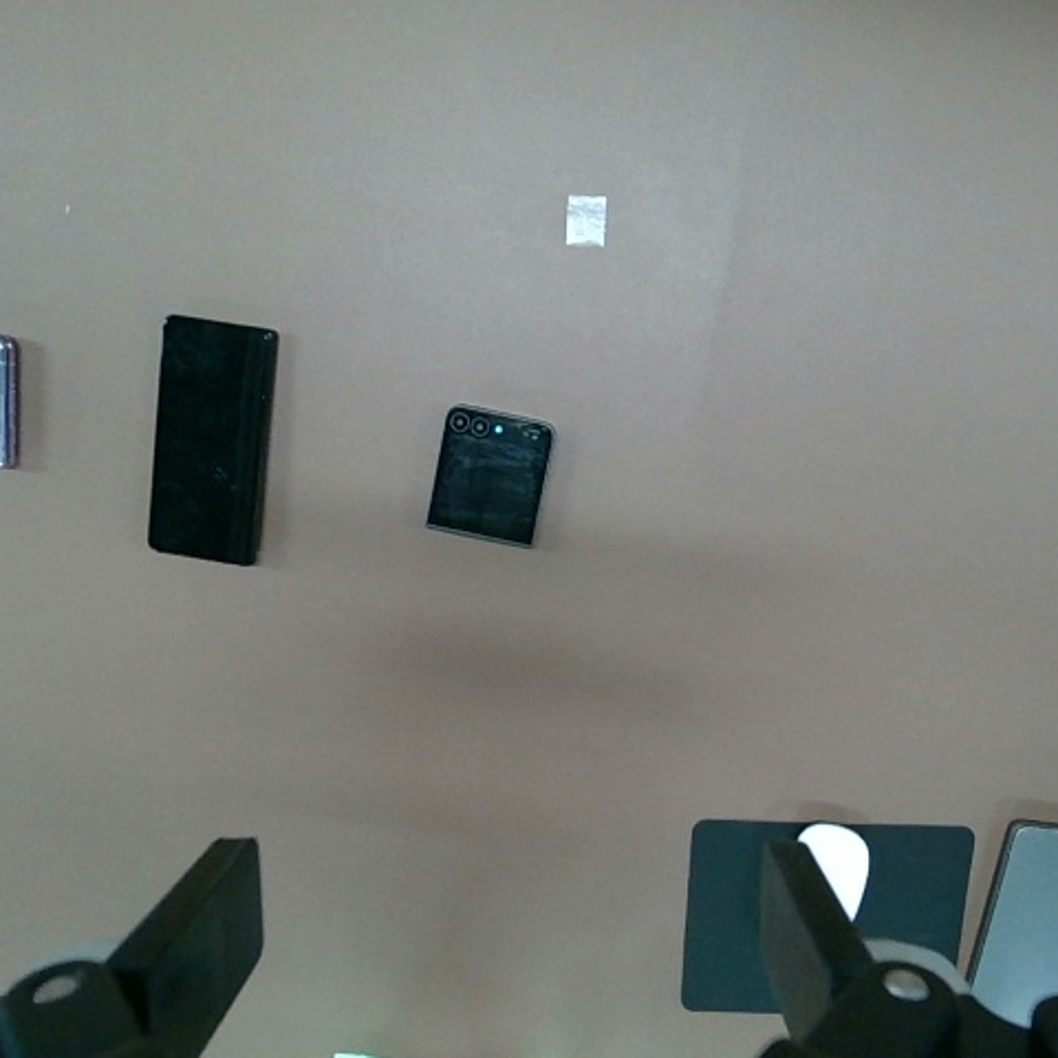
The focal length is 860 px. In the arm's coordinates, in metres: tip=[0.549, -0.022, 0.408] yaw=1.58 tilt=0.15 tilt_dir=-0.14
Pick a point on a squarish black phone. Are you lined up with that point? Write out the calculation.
Squarish black phone: pixel (494, 457)
Where the gripper would land: (564, 485)
Gap right in the image ≈ -0.045 m
Gap up in the image ≈ 0.020 m
Image right, in the arm's axes = (cos(yaw), sin(yaw)) = (cos(1.58), sin(1.58)) = (-0.009, 1.000)
Image up, in the arm's axes = (-sin(yaw), cos(yaw)) = (-1.000, -0.009)
Move = gap right × image right + gap up × image up = -0.045 × (-0.009, 1.000) + 0.020 × (-1.000, -0.009) = (-0.020, -0.045) m
New position = tip + move = (0.549, -0.022) + (-0.020, -0.045) = (0.529, -0.067) m
Length of the move = √((-0.020)² + (-0.045)²) = 0.049 m
Lined up (within 0.02 m)? 0.049 ≥ 0.02, so no
